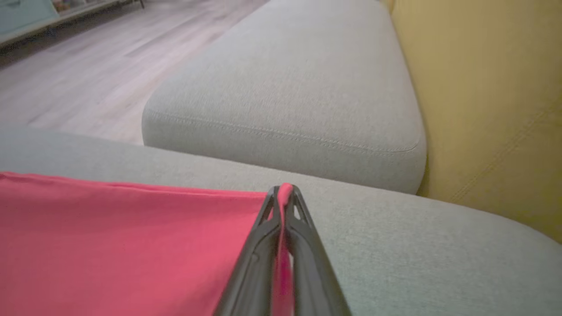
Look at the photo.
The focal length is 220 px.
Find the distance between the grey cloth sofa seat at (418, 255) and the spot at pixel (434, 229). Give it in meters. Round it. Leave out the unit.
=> 0.04
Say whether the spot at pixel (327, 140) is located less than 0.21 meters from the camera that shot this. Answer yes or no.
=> No.
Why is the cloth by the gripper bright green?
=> The cloth by the gripper isn't green; it's a pinkish red.
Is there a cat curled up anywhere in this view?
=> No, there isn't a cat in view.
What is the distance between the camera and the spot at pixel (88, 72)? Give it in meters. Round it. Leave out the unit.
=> 1.23
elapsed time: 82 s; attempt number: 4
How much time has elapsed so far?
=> 82 s
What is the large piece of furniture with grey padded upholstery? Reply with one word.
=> Sofa
